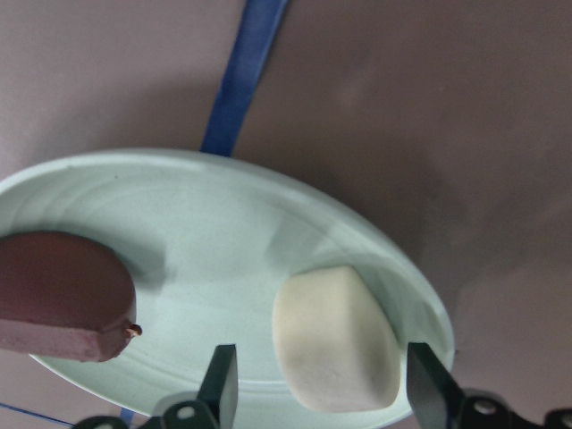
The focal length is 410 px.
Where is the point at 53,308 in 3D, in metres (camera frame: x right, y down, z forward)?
(-0.084, 0.034, 0.146)

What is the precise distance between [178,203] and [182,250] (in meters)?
0.03

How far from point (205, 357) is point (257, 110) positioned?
15.5 cm

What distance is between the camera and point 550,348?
189 mm

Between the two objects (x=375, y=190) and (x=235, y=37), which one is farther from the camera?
(x=375, y=190)

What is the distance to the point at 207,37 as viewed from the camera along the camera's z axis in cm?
11.4

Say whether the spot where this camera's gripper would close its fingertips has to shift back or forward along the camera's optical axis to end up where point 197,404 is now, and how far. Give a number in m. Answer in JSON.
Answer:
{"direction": "back", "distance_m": 0.050}

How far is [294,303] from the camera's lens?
16.0 cm

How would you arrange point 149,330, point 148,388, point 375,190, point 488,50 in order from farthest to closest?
1. point 148,388
2. point 149,330
3. point 375,190
4. point 488,50

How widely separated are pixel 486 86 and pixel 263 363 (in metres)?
0.17

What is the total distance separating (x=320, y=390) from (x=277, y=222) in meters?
0.06

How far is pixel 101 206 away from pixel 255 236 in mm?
60

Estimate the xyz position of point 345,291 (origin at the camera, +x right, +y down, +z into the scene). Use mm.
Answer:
(21, 29, 155)

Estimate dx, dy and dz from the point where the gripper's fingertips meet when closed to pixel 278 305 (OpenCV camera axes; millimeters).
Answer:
(-16, -22, 4)

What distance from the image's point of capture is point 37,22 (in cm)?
11.7

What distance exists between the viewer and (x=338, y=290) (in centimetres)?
15.6

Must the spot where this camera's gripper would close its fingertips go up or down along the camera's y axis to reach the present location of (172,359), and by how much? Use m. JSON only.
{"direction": "down", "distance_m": 0.024}

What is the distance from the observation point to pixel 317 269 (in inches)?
6.54

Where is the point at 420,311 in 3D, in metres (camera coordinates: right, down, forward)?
(0.049, 0.037, 0.155)

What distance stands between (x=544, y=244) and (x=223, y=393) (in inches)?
4.76

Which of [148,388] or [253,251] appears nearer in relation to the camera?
[253,251]

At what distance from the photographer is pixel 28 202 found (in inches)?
5.76

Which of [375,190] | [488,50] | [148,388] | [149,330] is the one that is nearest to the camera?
[488,50]

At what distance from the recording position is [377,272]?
15.5cm

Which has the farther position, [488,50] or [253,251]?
[253,251]

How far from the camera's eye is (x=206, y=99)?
12.7cm

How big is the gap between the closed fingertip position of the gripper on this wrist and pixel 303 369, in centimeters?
1.0
